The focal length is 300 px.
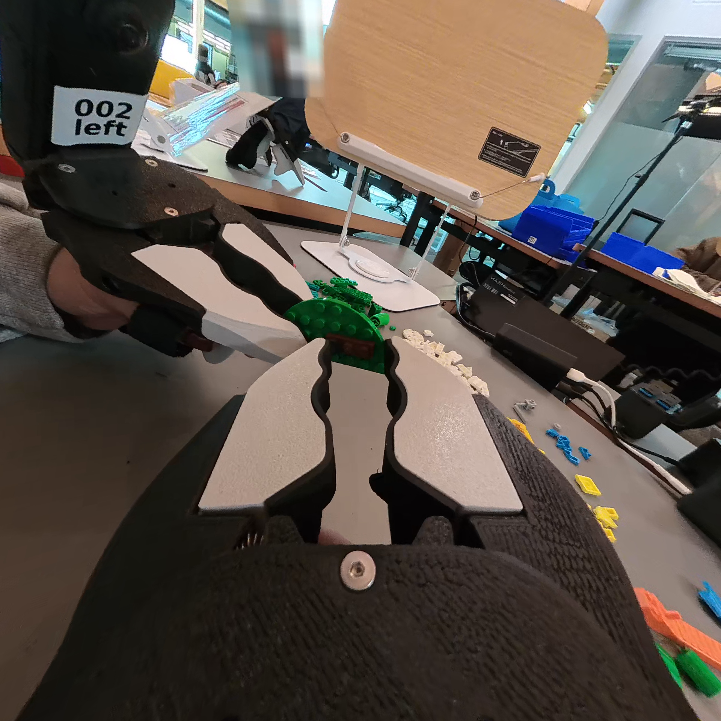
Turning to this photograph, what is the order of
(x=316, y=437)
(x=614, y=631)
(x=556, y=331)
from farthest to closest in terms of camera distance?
(x=556, y=331) → (x=316, y=437) → (x=614, y=631)

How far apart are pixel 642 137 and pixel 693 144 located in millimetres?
390

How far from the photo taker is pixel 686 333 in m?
1.20

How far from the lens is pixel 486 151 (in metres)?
0.40

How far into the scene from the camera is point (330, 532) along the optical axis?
0.551 feet

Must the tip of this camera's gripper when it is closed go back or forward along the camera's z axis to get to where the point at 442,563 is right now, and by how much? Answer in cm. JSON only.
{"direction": "back", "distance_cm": 9.4}

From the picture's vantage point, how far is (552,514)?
62 millimetres

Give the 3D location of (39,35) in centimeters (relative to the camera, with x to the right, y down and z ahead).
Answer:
(-10.9, -11.0, 10.2)

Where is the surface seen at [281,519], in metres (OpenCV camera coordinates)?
(-0.016, 0.032, 0.060)

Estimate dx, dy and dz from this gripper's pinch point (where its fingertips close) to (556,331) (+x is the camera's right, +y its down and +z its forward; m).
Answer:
(0.321, -0.040, 0.350)

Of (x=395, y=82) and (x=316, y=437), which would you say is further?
(x=395, y=82)

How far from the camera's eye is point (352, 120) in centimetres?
41.0

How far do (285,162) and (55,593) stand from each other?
0.73 m

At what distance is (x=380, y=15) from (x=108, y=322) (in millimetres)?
488

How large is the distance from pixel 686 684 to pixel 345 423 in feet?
0.80

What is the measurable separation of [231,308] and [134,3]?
0.361 ft

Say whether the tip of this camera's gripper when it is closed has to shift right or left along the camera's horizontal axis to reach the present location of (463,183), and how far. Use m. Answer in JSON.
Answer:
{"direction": "right", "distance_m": 0.136}

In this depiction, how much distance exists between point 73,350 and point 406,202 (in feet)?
14.15

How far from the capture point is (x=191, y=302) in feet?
0.42

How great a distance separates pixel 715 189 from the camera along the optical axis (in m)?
2.52

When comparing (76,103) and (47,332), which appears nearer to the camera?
(76,103)

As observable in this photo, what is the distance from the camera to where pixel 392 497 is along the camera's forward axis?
0.255ft

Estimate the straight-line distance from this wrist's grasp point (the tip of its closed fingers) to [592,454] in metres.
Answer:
0.32

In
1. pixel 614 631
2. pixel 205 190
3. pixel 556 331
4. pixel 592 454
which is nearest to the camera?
pixel 614 631

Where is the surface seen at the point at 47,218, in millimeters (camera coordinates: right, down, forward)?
(-126, -57, 122)

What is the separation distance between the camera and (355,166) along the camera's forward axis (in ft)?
8.74

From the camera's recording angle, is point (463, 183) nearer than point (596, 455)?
No
